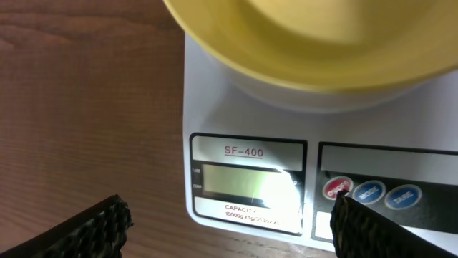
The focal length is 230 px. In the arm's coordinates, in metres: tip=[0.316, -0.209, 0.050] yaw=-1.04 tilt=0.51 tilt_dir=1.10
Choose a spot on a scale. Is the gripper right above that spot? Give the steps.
Scale: pixel (274, 158)
Spot straight below the gripper: (249, 186)
Error right in the picture ~ 0.015 m
Error up in the picture ~ 0.017 m
Picture right, in the arm's axes = (cos(yaw), sin(yaw)) = (cos(-1.04), sin(-1.04)) = (0.506, -0.862)
Picture up, in the arm's axes = (-sin(yaw), cos(yaw)) = (0.862, 0.506)
Move = error right * picture right + error up * picture up = 0.015 * (0.506, -0.862) + 0.017 * (0.862, 0.506) = (0.022, -0.004) m
New position = tip + move = (0.316, -0.209) + (0.022, -0.004) = (0.338, -0.213) m
Length of the move = sqrt(0.022**2 + (-0.004)**2) = 0.022 m
Lined up (within 0.02 m)? 0.022 >= 0.02, so no
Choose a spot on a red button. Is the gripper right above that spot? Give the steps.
Red button: pixel (340, 183)
Spot straight below the gripper: (249, 186)
Error right in the picture ~ 0.048 m
Error up in the picture ~ 0.007 m
Picture right, in the arm's axes = (cos(yaw), sin(yaw)) = (cos(-1.04), sin(-1.04)) = (0.506, -0.862)
Picture up, in the arm's axes = (-sin(yaw), cos(yaw)) = (0.862, 0.506)
Move = error right * picture right + error up * picture up = 0.048 * (0.506, -0.862) + 0.007 * (0.862, 0.506) = (0.030, -0.038) m
New position = tip + move = (0.316, -0.209) + (0.030, -0.038) = (0.346, -0.247) m
Length of the move = sqrt(0.030**2 + (-0.038)**2) = 0.048 m
Lined up (within 0.02 m)? 0.048 >= 0.02, so no
